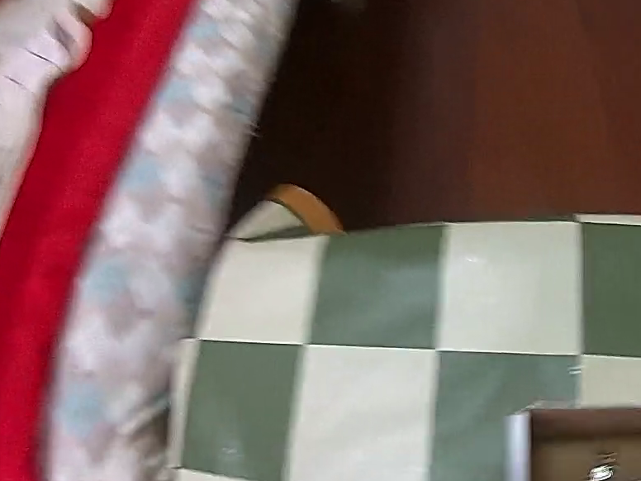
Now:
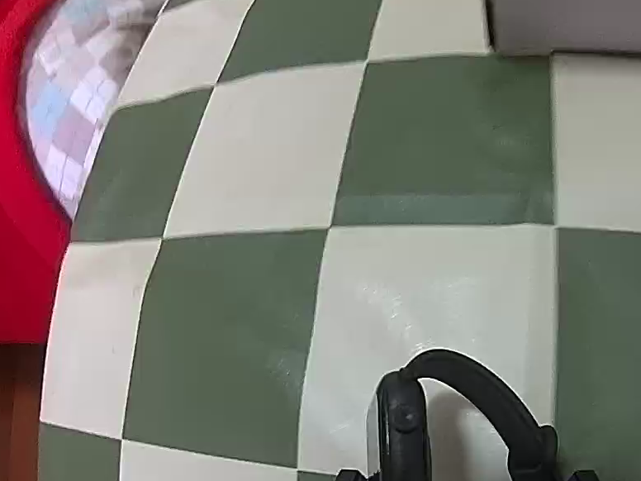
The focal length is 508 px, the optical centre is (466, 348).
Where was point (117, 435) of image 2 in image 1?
out of view
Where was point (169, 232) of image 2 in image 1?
out of view
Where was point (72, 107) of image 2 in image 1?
out of view
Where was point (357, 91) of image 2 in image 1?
out of view
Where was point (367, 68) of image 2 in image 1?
out of view
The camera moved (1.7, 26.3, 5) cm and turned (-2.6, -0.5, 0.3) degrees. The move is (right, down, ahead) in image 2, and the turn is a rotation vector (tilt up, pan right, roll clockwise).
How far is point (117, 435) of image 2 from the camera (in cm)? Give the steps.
Same point in image 1: out of view, so can't triangulate
Depth by eye ≈ 15.4 cm
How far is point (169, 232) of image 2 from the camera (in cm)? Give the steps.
Same point in image 1: out of view, so can't triangulate
Depth by eye ≈ 17.2 cm
